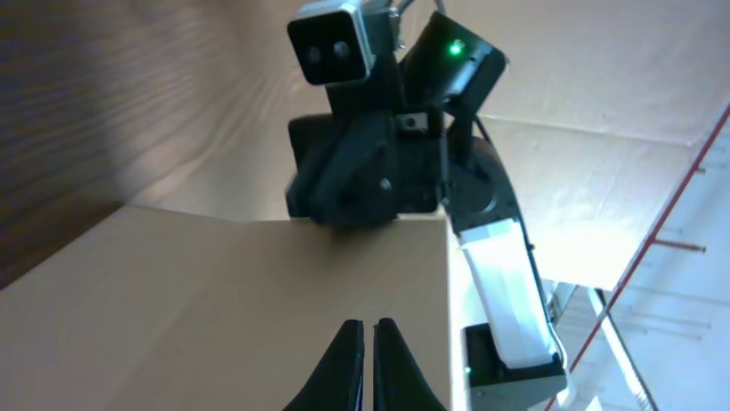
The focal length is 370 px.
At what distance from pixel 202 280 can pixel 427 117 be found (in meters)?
0.16

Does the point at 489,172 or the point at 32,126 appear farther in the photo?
the point at 489,172

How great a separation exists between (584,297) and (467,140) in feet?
12.27

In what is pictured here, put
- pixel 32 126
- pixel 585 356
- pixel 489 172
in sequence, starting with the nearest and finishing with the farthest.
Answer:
pixel 32 126, pixel 489 172, pixel 585 356

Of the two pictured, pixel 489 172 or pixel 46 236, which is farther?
pixel 489 172

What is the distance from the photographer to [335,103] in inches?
8.82

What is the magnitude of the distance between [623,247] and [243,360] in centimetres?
98.2

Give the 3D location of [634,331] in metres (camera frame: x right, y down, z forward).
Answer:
(2.355, 1.108, 3.229)

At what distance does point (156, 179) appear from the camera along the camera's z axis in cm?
30.3

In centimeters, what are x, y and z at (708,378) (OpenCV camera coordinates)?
(282.3, 142.7, 304.1)

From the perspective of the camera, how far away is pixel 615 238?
34.16 inches

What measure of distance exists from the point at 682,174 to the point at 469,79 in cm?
75.8

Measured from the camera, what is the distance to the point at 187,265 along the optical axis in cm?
21.0

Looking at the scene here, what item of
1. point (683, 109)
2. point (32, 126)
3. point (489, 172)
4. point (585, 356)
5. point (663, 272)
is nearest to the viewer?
point (32, 126)

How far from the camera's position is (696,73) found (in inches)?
26.29

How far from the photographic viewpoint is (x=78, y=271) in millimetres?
208

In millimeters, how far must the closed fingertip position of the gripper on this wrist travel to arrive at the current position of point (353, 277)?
87

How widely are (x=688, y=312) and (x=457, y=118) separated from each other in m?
3.94

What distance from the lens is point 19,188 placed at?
196 mm

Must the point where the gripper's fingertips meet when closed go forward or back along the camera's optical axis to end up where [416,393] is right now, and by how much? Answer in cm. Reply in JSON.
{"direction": "back", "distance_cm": 3.7}

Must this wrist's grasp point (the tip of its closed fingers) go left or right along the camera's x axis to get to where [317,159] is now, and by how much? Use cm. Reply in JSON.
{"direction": "left", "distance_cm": 2.4}

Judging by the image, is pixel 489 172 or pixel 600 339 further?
pixel 600 339

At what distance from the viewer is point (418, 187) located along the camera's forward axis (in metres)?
0.23

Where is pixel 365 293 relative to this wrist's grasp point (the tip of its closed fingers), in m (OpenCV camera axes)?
(0.000, 0.007, 0.076)

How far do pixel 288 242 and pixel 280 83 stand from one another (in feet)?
1.24

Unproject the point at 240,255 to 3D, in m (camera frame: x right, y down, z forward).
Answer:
(-0.074, 0.028, 0.214)

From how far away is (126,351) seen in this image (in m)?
0.16
